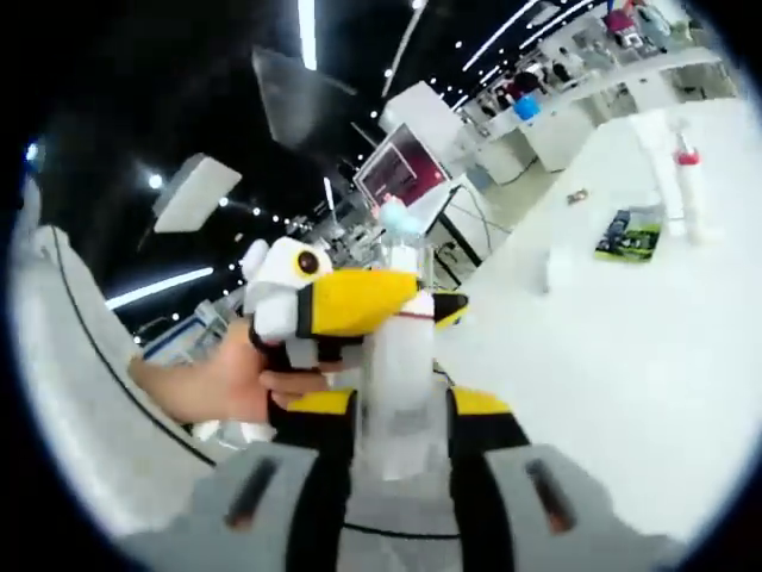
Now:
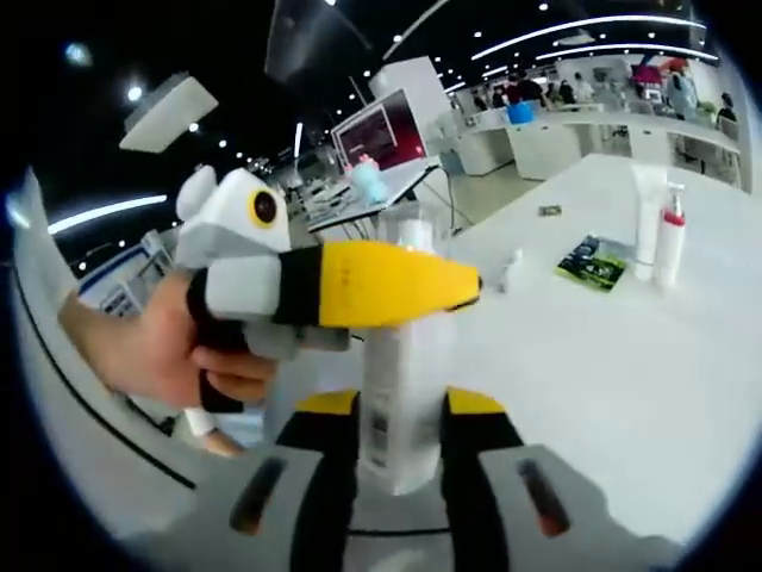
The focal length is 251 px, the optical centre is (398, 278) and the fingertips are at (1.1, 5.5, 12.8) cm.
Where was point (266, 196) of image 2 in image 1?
[307, 253]
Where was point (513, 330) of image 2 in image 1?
[563, 325]
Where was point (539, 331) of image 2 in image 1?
[588, 320]
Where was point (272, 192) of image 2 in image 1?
[311, 249]
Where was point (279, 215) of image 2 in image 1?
[321, 266]
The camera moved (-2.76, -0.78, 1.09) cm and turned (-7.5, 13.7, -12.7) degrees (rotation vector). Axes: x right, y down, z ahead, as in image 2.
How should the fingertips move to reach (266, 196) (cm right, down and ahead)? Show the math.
Match in image 1: (307, 253)
Lens distortion: too large to triangulate
Estimated depth ≈ 13.9 cm
Right of the camera ≈ -8.5 cm
Down from the camera ≈ -5.3 cm
From the fingertips = (right, down, depth) − fingertips = (-8.5, -5.3, 13.9) − (1.1, 5.5, 12.8) = (-9.6, -10.8, 1.1) cm
Is that point where the fingertips would close? no
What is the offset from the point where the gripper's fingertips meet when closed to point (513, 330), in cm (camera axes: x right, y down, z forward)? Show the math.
Match in image 1: (563, 325)
Lens distortion: too large to triangulate
Estimated depth ≈ 33.0 cm
Right of the camera ≈ 16.7 cm
Down from the camera ≈ 7.5 cm
From the fingertips = (right, down, depth) − fingertips = (16.7, 7.5, 33.0) − (1.1, 5.5, 12.8) = (15.6, 2.0, 20.2) cm
Is that point where the fingertips would close? no
